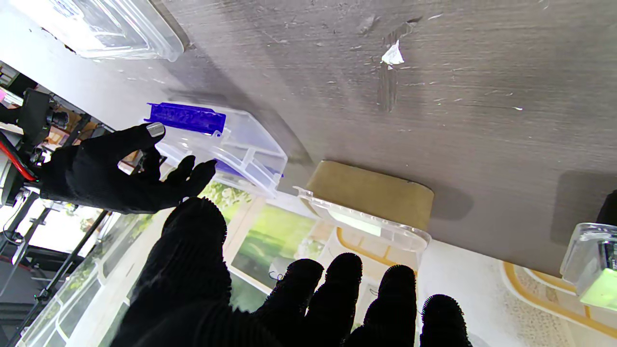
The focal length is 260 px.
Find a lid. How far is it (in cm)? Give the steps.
Location: (401, 235)
Edge pixels: (307, 203), (427, 244)
Size in the image = √((427 - 307)² + (244 - 203)²) = 127 px
Real size ≈ 14.6 cm
Depth = focal length · real size / size in the image = 260 · 14.6 / 127 = 29.9 cm
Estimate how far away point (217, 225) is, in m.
0.083
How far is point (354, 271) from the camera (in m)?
0.132
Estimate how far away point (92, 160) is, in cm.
23.7
